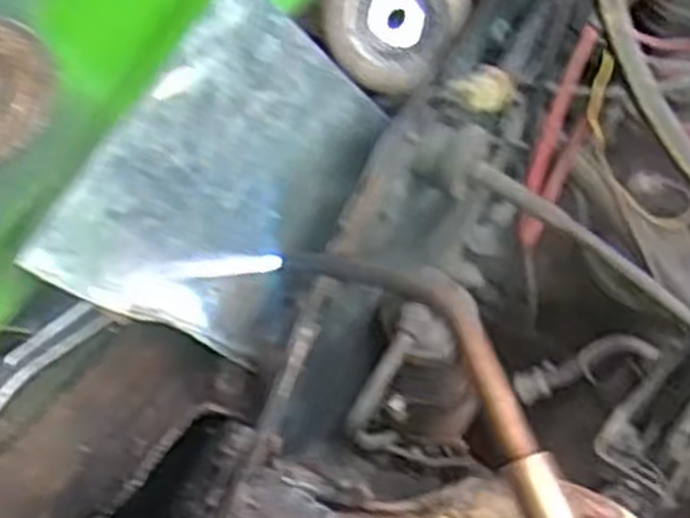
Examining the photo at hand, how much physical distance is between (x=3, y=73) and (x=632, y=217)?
470 mm

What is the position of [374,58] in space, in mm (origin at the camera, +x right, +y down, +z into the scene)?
(17, -117, 565)

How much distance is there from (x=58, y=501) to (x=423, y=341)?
0.233 metres

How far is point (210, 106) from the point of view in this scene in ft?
1.626

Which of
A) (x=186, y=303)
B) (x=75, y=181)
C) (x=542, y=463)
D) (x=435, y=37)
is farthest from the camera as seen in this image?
(x=435, y=37)

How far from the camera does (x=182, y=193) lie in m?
0.501

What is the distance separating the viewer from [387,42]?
57.2 cm

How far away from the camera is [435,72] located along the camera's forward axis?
1.881 ft

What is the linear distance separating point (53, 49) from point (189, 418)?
0.688 feet

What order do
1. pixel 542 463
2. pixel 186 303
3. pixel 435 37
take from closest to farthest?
pixel 542 463 → pixel 186 303 → pixel 435 37

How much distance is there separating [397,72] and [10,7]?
0.707ft

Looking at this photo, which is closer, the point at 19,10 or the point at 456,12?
the point at 19,10

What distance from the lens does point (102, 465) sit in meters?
0.544

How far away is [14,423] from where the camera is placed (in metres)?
0.558

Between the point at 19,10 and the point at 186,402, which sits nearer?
the point at 19,10

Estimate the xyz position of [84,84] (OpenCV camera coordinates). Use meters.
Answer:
(-0.127, -0.085, 0.473)

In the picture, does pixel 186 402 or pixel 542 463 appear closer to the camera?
pixel 542 463

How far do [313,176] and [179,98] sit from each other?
97 millimetres

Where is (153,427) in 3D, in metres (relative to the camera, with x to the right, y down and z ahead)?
(-0.109, 0.096, 0.553)

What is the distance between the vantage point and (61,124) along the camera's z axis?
46.8 centimetres

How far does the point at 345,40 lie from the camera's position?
0.562m

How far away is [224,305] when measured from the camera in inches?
21.01

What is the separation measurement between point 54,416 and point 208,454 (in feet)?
0.346
